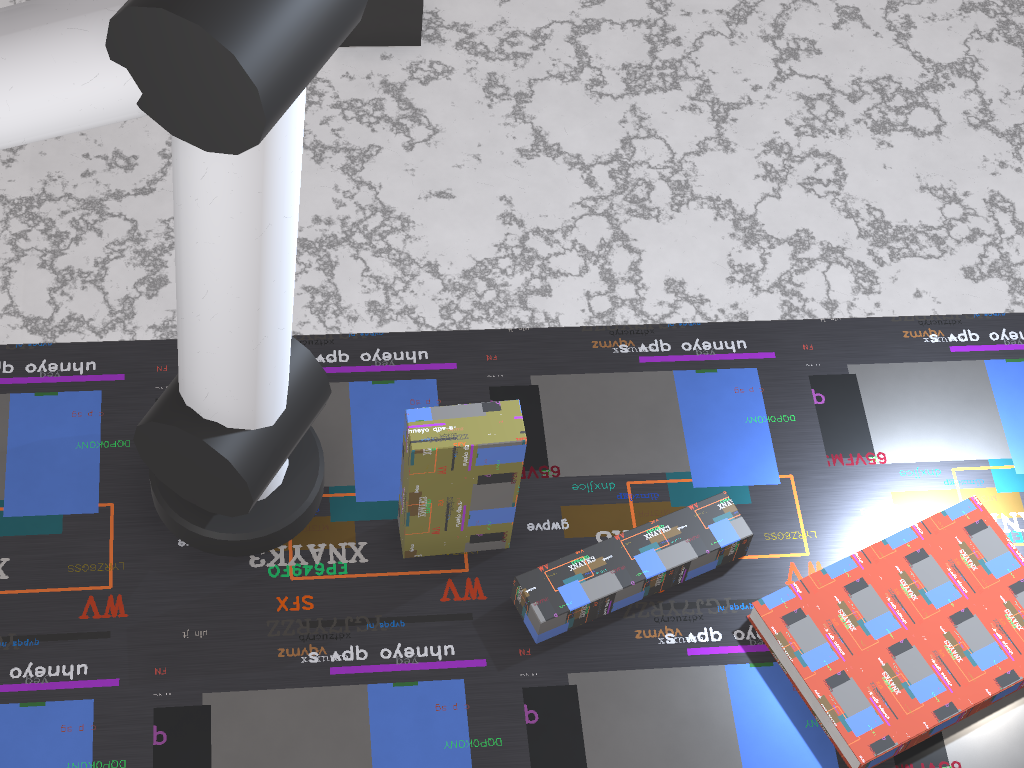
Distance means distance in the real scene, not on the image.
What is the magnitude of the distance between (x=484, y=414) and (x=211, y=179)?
1.127ft

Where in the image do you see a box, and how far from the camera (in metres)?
(630,566), 1.547 metres

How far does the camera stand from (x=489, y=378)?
1684mm

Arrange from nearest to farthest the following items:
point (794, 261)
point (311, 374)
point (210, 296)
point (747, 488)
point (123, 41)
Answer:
point (123, 41) → point (210, 296) → point (311, 374) → point (747, 488) → point (794, 261)

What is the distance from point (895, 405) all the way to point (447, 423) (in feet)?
1.529

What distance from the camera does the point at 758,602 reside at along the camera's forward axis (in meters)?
1.553

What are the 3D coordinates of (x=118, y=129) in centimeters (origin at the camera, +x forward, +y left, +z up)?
(270.5, 55.9, 36.1)

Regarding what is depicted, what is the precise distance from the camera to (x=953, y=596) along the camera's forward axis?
5.157ft

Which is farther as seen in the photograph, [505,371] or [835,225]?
[835,225]

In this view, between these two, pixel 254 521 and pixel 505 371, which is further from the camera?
pixel 505 371

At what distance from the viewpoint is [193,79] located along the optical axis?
1.101 metres

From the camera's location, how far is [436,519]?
1.530 m

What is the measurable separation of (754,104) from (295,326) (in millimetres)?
790

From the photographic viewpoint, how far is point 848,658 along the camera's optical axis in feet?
5.025

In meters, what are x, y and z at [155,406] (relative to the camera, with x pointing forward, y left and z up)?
(1.479, 0.277, -0.017)

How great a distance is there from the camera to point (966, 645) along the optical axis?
5.076 ft

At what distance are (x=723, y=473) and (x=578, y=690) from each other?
247 millimetres

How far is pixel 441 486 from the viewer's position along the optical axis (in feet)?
4.881
